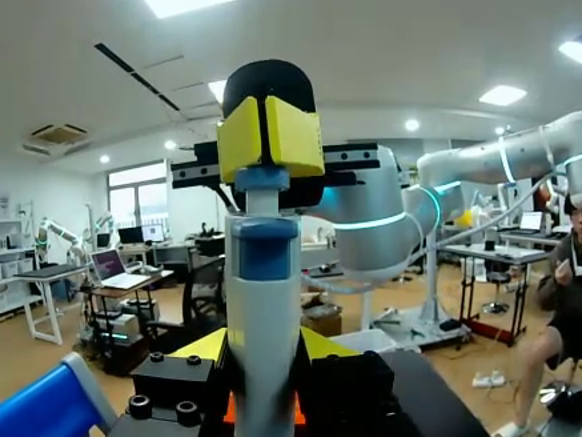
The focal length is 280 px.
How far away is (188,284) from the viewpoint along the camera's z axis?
135.0cm

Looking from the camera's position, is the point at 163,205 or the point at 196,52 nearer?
the point at 196,52

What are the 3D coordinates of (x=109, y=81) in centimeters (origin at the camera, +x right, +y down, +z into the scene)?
(-173.9, -137.5, 212.5)

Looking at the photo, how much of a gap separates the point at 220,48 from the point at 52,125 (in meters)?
2.54

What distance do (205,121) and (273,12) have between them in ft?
7.55

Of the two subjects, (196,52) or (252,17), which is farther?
(196,52)

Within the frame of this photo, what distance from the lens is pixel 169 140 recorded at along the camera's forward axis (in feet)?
13.69

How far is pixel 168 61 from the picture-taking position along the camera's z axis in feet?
6.93

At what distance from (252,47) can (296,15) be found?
1.830 ft

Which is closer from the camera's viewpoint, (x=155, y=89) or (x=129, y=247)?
(x=155, y=89)

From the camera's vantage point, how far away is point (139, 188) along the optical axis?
5.31 meters

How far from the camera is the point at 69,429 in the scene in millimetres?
137

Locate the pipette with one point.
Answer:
(264, 279)

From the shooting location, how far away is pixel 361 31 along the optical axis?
1.99 m

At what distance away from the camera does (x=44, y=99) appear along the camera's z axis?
6.252ft

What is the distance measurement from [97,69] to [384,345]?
324.5 cm

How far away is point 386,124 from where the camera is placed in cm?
447.0

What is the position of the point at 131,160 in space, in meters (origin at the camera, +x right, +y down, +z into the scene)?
(-3.188, -1.196, 4.962)
